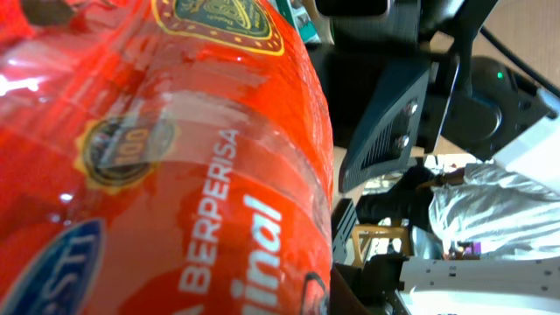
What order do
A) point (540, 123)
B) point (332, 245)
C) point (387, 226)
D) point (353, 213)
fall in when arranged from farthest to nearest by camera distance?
point (387, 226) → point (353, 213) → point (332, 245) → point (540, 123)

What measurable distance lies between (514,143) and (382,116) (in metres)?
0.157

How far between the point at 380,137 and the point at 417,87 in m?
0.034

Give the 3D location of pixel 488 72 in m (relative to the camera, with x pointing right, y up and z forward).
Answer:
(0.153, 0.064, 0.208)

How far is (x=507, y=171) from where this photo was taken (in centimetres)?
22.7

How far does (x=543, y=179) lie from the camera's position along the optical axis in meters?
0.220

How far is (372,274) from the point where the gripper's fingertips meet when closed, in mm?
383

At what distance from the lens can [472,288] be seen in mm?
327

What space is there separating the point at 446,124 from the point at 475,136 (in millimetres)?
24

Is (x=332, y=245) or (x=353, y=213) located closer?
(x=332, y=245)

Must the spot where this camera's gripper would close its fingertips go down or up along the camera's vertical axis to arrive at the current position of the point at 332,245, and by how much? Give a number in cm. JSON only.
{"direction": "down", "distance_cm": 13.6}

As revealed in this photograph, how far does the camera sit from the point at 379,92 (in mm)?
139

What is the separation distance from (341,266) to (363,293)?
0.282ft

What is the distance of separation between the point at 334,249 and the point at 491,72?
1.396 feet

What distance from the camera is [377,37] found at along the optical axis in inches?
6.27

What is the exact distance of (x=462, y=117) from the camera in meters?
0.212

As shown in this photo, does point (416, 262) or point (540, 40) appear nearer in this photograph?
point (416, 262)

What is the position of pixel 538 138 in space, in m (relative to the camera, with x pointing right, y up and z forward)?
(0.190, 0.014, 0.208)

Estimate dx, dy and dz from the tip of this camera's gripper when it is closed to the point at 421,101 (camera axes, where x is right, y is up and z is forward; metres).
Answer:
(0.075, 0.064, 0.056)

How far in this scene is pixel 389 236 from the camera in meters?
1.887

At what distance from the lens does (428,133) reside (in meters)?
0.182

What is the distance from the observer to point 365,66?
0.541 feet

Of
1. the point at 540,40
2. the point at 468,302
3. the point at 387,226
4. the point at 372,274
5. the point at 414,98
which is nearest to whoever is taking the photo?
the point at 414,98

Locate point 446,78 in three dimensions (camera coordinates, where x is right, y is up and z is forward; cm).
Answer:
(9.7, 4.7, 16.6)

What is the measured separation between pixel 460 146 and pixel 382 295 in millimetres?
257

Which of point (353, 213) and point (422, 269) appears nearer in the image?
point (422, 269)
